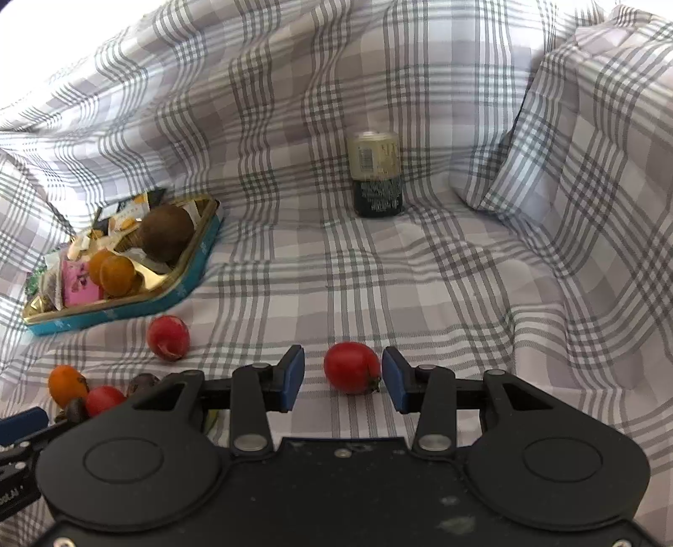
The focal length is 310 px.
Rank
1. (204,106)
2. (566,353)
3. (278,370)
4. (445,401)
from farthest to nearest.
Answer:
(204,106), (566,353), (278,370), (445,401)

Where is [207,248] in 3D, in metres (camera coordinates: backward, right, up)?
(-0.318, -0.149, 0.031)

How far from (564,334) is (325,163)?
310 mm

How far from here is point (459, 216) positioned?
0.315 metres

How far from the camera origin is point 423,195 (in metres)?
0.363

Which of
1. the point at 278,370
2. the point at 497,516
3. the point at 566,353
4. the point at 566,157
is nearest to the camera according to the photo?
the point at 497,516

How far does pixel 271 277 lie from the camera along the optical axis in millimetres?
279

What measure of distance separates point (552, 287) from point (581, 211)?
8.1 centimetres

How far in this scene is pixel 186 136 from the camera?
32.9cm

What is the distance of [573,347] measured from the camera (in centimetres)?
17.9

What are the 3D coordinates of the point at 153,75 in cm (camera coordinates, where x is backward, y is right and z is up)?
(-29.4, -25.4, 26.6)

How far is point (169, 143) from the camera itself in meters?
0.327

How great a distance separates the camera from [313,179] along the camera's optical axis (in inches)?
14.84

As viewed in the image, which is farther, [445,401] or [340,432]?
[340,432]

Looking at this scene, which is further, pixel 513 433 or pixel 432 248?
pixel 432 248

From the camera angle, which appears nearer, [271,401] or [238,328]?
[271,401]

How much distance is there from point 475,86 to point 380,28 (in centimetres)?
11.7

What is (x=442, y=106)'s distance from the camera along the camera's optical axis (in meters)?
0.291

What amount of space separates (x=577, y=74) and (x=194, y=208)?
44.2cm

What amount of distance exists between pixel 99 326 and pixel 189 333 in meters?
0.116

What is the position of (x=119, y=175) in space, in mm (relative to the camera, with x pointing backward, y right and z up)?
(-353, -329, 147)

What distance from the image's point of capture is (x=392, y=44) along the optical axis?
10.10 inches

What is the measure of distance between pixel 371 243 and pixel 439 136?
0.489 feet
